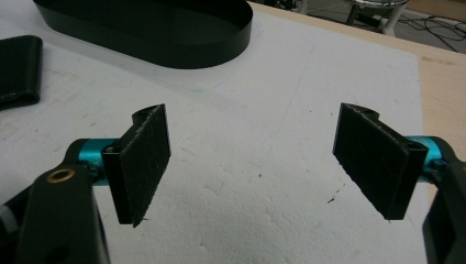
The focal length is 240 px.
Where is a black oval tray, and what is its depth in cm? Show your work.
Pixel: (181, 34)
Edge pixels: (65, 34), (250, 34)
Size in pixels = 250 - 65 = 185 px
Actual size ≈ 22.7 cm
Distance from the camera = focal length × actual size / size in pixels = 240 × 22.7 / 185 = 29.4 cm
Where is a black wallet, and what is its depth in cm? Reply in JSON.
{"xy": [20, 47], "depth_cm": 24.4}
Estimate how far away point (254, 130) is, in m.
0.208
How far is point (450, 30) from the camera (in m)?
1.709
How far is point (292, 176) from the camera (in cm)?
18.1
